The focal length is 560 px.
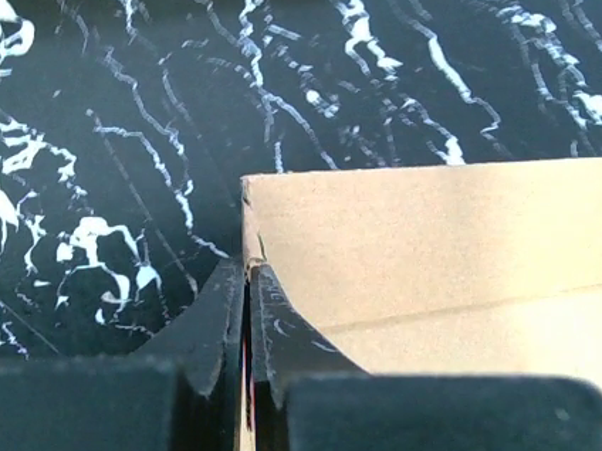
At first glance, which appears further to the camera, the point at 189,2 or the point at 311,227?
the point at 189,2

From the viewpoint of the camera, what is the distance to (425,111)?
12.23 inches

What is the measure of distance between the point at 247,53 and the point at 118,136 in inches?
3.43

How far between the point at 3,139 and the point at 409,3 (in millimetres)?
251

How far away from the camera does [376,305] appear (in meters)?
0.210

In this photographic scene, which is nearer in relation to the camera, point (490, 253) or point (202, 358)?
point (202, 358)

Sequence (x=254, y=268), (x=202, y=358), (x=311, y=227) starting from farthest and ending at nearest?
1. (x=311, y=227)
2. (x=254, y=268)
3. (x=202, y=358)

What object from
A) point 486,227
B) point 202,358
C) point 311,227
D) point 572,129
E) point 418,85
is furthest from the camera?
point 572,129

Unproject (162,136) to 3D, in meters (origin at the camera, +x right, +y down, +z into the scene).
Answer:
(-0.065, -0.041, 0.254)

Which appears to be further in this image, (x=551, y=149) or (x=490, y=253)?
(x=551, y=149)

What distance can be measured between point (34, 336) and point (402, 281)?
0.456 ft

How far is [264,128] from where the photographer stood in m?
0.273

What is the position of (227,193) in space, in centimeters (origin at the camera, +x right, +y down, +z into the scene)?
(-3.4, -1.5, 25.1)

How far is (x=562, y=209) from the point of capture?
22.5 centimetres

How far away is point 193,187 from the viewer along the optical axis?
0.248 m

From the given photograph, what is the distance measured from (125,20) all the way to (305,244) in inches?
6.57

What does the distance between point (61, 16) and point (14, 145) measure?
0.258 feet

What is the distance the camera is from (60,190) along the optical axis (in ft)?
0.746

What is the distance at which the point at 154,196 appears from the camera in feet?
0.786

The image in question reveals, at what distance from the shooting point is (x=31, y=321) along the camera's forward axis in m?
0.203

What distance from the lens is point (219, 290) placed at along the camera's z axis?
118 millimetres

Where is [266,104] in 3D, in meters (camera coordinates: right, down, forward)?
(-0.018, -0.062, 0.280)

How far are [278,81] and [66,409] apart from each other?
0.268 meters
